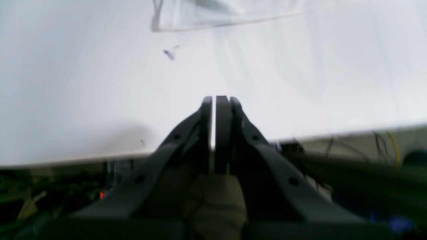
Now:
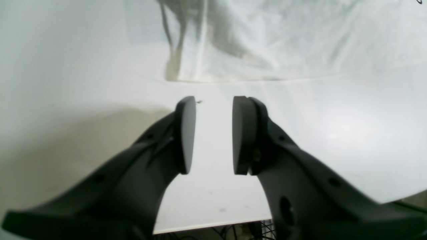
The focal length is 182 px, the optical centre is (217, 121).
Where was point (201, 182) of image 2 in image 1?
[178, 107]
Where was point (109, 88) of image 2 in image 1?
[108, 39]
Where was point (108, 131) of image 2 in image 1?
[108, 70]
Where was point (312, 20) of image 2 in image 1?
out of view
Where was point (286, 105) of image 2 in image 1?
[250, 41]
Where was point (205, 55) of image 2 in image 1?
[181, 7]
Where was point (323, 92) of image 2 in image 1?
[285, 28]
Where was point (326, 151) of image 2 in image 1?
[289, 79]
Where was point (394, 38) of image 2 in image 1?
out of view
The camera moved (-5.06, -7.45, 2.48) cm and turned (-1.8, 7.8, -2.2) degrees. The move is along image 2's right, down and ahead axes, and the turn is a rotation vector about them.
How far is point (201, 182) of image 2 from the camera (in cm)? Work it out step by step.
In image 1: (178, 107)
Lens distortion: small
Corrected for the turn = (178, 107) rotated by (1.8, -7.8, 2.2) degrees = (152, 99)
Shift in y = 99 − 182 = -83 px
Pixels from centre = 99 − 121 = -22 px
Depth = (focal length × move down − pixels from centre × move ahead) / shift = (182 × (-7.45) − (-22) × 2.48) / (-83) = (-1355.9 − (-54.56)) / (-83) = -1301.34 / (-83) = 15.7 cm
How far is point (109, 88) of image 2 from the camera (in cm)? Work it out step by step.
In image 1: (108, 39)
Lens distortion: small
Corrected for the turn = (108, 39) rotated by (1.8, -7.8, 2.2) degrees = (73, 18)
Shift in y = 18 − 88 = -70 px
Pixels from centre = 18 − 121 = -103 px
Depth = (focal length × move down − pixels from centre × move ahead) / shift = (182 × (-7.45) − (-103) × 2.48) / (-70) = (-1355.9 − (-255.44)) / (-70) = -1100.46 / (-70) = 15.7 cm
